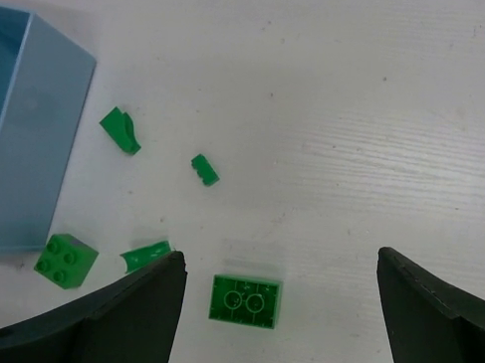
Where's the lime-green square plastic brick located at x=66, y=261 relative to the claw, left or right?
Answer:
Left.
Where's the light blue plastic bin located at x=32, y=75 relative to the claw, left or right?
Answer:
Left.
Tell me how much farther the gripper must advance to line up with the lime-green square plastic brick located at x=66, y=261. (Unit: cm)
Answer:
About 7.7 cm.
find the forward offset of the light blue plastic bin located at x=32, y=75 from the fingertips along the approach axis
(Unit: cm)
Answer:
About 15.7 cm.
